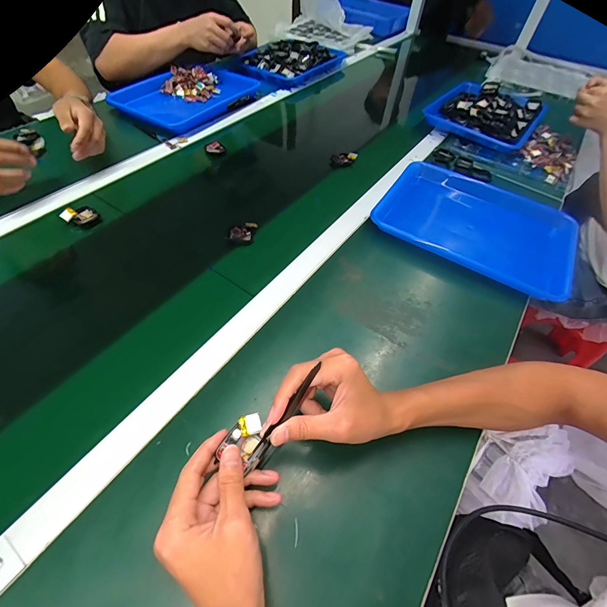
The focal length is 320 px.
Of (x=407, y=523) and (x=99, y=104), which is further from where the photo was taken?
(x=99, y=104)

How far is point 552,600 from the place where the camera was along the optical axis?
39.3cm

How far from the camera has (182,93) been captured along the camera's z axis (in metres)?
0.830

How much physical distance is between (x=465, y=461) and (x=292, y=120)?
7.993 ft

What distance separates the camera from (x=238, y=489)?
27.3cm

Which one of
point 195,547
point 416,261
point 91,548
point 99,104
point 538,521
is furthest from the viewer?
point 99,104

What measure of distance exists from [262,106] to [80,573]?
3.113ft

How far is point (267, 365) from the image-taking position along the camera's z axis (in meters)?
0.408

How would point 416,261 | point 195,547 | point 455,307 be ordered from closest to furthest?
point 195,547, point 455,307, point 416,261

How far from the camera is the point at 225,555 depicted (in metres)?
0.237

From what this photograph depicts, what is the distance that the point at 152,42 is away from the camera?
0.815 metres

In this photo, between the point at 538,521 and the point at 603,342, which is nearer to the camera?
the point at 538,521

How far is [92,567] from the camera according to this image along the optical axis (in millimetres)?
284

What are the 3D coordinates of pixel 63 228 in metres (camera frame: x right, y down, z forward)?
(-0.415, -0.130, 0.556)

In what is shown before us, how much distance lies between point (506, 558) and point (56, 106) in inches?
38.34

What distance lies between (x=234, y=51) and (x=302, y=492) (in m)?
1.068

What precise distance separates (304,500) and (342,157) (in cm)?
64.8

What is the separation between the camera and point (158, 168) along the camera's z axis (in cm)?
68.8

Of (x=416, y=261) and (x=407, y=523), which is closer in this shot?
(x=407, y=523)

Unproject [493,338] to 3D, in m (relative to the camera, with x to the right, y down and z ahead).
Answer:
(0.278, 0.051, 0.471)

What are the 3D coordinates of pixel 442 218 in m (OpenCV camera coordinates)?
(0.263, -0.161, 0.609)

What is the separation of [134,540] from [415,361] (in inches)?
14.23

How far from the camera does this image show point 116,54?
82.6 cm
